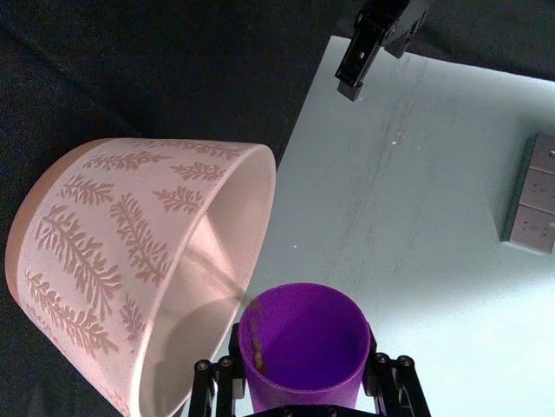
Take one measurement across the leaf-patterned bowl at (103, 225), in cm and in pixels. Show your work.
Real span ≈ 9.6 cm
Edge pixels: (83, 376), (174, 140)
Span in pixels = √((174 - 83)² + (376 - 140)²) = 253 px
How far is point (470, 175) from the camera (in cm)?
79.3
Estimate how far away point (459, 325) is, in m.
0.735
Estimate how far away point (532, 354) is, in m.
0.707
